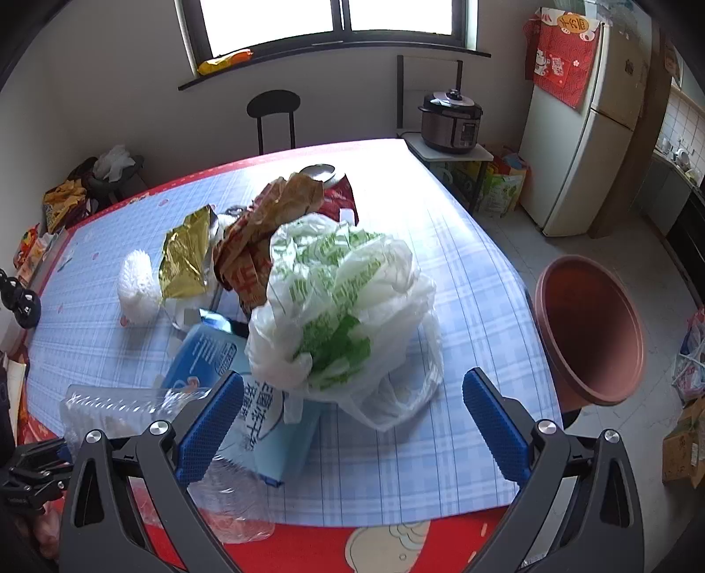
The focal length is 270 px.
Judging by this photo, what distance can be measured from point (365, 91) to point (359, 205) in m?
1.09

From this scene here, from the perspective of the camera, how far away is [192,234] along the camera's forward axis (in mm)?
278

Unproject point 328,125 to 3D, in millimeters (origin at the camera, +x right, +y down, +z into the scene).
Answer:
(-112, -855, 1197)

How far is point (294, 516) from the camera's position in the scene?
177 mm

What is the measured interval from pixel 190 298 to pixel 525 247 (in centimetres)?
155.3

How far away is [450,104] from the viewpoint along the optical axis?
859 mm

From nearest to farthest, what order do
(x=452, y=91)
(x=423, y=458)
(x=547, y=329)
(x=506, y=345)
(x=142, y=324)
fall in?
(x=423, y=458), (x=506, y=345), (x=547, y=329), (x=142, y=324), (x=452, y=91)

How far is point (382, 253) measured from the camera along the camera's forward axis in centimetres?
20.7

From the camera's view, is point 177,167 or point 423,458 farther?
point 177,167

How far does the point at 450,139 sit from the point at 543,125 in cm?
67.7

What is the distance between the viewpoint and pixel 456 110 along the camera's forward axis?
0.86 m

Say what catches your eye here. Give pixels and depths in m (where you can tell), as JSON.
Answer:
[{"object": "white plastic bag", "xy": [343, 317], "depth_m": 0.202}, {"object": "red basin", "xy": [590, 335]}]

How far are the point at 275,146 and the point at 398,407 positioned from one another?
138.2cm

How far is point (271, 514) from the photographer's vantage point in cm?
17.8

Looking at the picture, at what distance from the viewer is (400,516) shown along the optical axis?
0.565 feet

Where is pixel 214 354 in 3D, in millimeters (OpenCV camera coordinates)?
(-129, 57, 230)

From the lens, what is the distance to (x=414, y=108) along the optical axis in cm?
116.8

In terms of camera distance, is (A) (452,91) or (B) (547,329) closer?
(B) (547,329)
